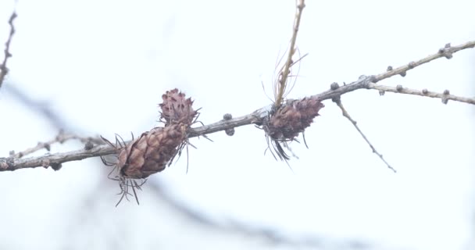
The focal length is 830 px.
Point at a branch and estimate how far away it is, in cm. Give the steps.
Pixel: (360, 131)
Opposite edges: (333, 98), (394, 172)
Apparent size = √((394 − 333)² + (172 − 98)²) = 96 px
Actual size ≈ 3.9 cm
Depth = focal length × actual size / apparent size = 830 × 3.9 / 96 = 33.7 cm
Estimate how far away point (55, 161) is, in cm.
33.6
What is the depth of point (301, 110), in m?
0.334
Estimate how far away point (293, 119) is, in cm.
33.6
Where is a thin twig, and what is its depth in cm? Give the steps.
Pixel: (422, 93)
Opposite edges: (368, 85), (474, 101)
Apparent size = √((474 − 368)² + (101 − 85)²) = 107 px
Actual size ≈ 4.1 cm
Depth = focal length × actual size / apparent size = 830 × 4.1 / 107 = 31.8 cm
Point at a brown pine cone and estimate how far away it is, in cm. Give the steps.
Pixel: (151, 151)
Opposite edges: (119, 172), (185, 127)
Apparent size = √((185 − 119)² + (172 − 127)²) = 80 px
Actual size ≈ 3.1 cm
Depth = focal length × actual size / apparent size = 830 × 3.1 / 80 = 32.2 cm
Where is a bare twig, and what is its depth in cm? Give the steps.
Pixel: (58, 140)
Opposite edges: (10, 152), (100, 138)
Apparent size = √((100 − 10)² + (152 − 138)²) = 91 px
Actual size ≈ 4.0 cm
Depth = focal length × actual size / apparent size = 830 × 4.0 / 91 = 36.5 cm
